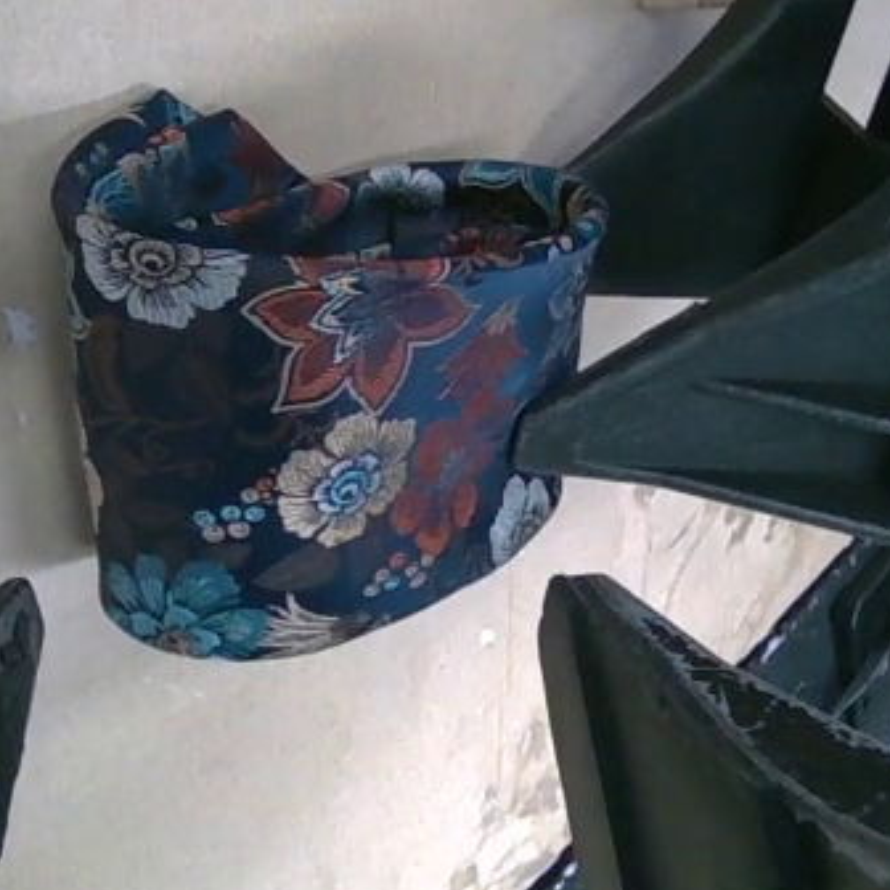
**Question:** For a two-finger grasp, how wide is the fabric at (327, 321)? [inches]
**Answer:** It's about 2.8in across.

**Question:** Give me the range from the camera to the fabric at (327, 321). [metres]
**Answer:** Looks like 0.166m.

